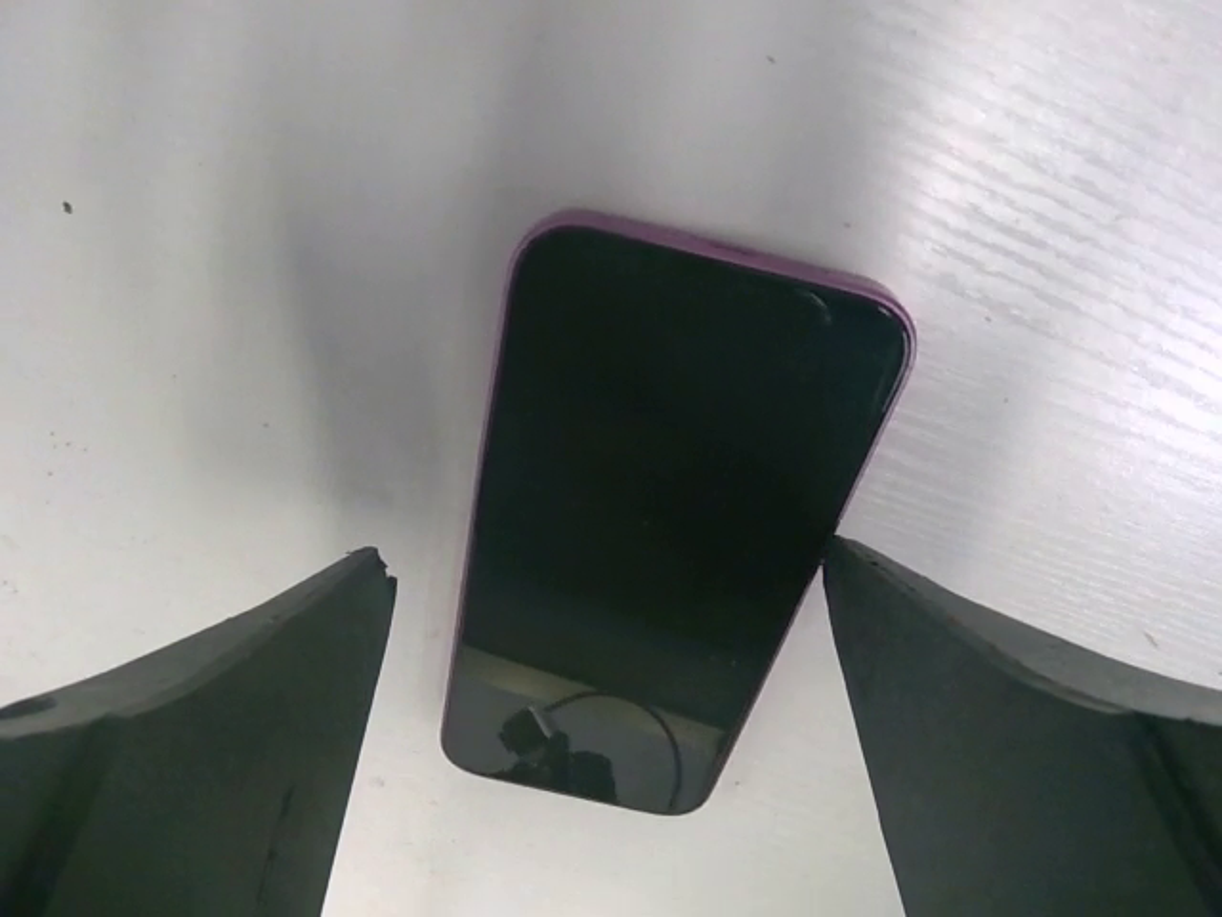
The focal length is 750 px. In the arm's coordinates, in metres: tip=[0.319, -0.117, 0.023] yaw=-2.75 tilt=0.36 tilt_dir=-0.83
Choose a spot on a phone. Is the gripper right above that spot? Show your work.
Phone: at (669, 497)
Spot straight below the gripper: (609, 541)
Offset right in the image ≈ 0.012 m
Offset up in the image ≈ 0.011 m
Image right, in the arm's axes = (cos(yaw), sin(yaw)) = (cos(-2.75), sin(-2.75)) = (-0.924, -0.382)
Image up, in the arm's axes = (-sin(yaw), cos(yaw)) = (0.382, -0.924)
Move = offset right × image right + offset up × image up = 0.012 × (-0.924, -0.382) + 0.011 × (0.382, -0.924) = (-0.007, -0.015) m
Target = tip + move = (0.319, -0.117) + (-0.007, -0.015) = (0.312, -0.132) m
Distance to move = √((-0.007)² + (-0.015)²) = 0.017 m
Lined up (within 0.02 m)? 0.017 < 0.02, so yes
